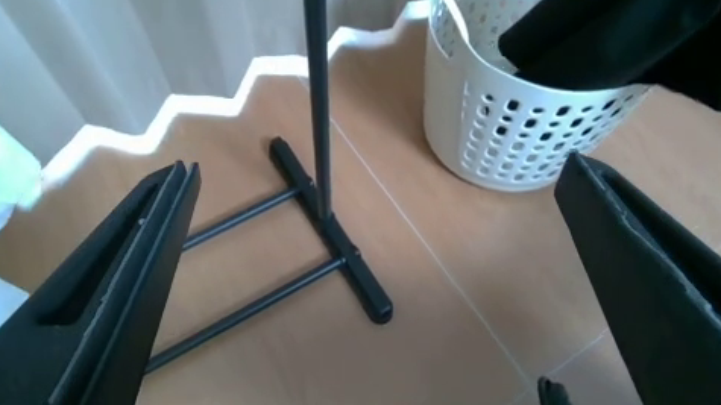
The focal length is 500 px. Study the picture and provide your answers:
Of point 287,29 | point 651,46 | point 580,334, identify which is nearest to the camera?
point 651,46

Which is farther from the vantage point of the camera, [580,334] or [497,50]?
[497,50]

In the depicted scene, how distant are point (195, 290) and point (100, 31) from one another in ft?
1.459

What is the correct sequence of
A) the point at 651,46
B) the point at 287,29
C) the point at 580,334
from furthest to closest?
1. the point at 287,29
2. the point at 580,334
3. the point at 651,46

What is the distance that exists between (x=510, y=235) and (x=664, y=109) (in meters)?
0.484

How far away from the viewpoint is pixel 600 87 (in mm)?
649

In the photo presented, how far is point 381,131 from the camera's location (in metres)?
1.014

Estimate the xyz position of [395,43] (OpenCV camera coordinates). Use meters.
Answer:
(0.078, -0.368, 1.146)

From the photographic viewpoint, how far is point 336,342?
804 mm

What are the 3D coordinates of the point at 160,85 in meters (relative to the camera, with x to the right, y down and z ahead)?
(-0.389, -0.227, 0.944)

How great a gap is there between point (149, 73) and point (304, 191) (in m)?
0.364

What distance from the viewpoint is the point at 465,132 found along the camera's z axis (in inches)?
31.95

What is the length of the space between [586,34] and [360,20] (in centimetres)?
59.0

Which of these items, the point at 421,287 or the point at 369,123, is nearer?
the point at 421,287

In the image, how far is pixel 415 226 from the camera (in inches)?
35.89

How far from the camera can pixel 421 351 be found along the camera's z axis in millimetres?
803

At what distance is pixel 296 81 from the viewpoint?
107.3cm

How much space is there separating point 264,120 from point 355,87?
211mm

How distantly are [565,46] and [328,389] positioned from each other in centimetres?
59.3

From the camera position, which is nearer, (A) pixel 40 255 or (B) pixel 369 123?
(A) pixel 40 255

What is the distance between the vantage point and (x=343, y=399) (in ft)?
2.501

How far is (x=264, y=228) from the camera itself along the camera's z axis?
0.895m

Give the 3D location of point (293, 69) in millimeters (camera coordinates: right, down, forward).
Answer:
(-147, -292, 1078)
